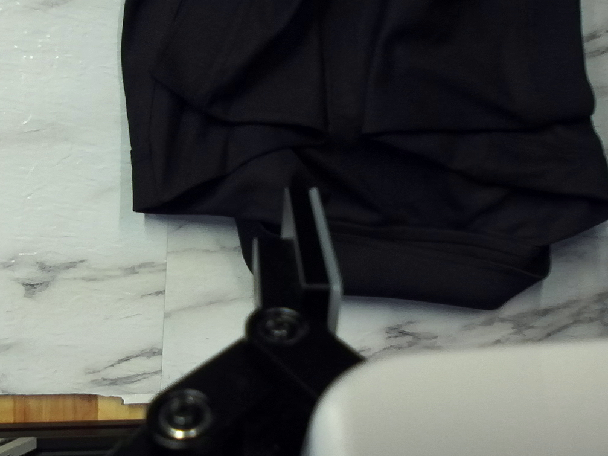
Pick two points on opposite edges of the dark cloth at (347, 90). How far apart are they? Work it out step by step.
Physical span ≈ 27.7 cm
Endpoints: (125, 90), (591, 90)
Span in the image = 591 − 125 = 466 px
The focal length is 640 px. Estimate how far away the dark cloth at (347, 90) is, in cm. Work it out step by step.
Depth = focal length × physical span ÷ span in the image = 640 × 27.7 ÷ 466 = 38.0 cm
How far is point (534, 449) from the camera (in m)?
0.067
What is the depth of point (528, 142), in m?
0.382
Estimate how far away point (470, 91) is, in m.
0.374
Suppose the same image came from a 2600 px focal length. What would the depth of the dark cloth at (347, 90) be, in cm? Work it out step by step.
Depth = focal length × physical span ÷ span in the image = 2600 × 27.7 ÷ 466 = 154.5 cm
